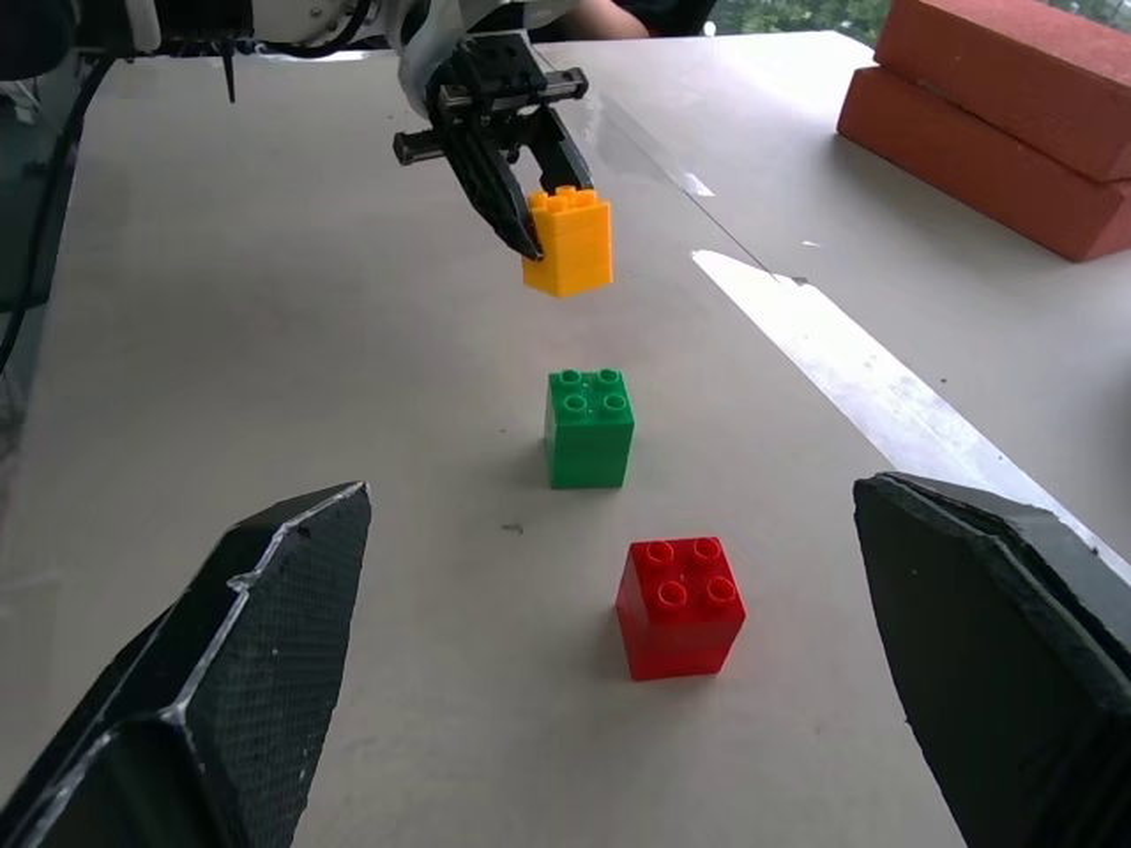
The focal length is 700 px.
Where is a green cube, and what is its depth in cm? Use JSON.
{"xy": [591, 423], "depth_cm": 26.4}
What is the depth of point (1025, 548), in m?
0.07
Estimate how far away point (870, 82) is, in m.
0.55
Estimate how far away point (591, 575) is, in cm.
25.7
